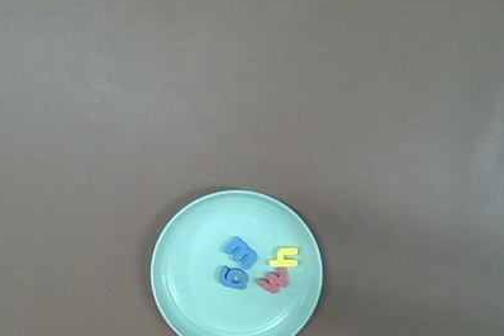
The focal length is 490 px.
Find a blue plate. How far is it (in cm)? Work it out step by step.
Pixel: (200, 265)
Edges: (177, 214), (295, 332)
Size in pixels = sqrt((295 - 177)**2 + (332 - 214)**2) = 167 px
Actual size ~ 19.8 cm
Depth = focal length * actual size / size in pixels = 490 * 19.8 / 167 = 58.1 cm
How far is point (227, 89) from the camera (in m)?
0.567
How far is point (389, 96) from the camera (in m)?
0.566
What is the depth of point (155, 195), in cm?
58.5
